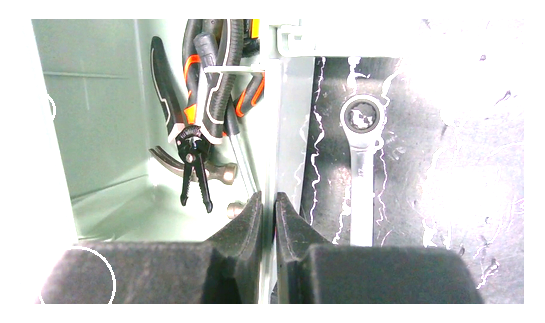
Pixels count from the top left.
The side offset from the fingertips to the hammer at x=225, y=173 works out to 3.3 cm left.
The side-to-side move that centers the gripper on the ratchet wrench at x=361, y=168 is 8.0 cm right.
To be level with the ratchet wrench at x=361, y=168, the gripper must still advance 4.7 cm.
